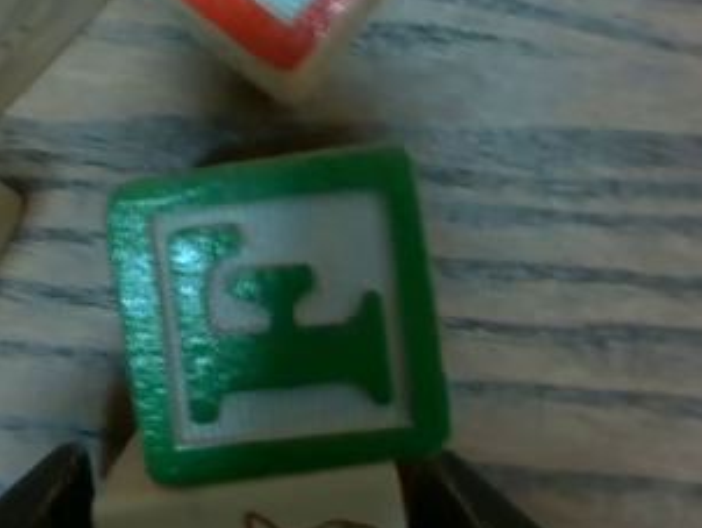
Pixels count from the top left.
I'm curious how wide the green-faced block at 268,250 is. 2.9 cm.
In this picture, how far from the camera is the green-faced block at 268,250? 7.0 cm.
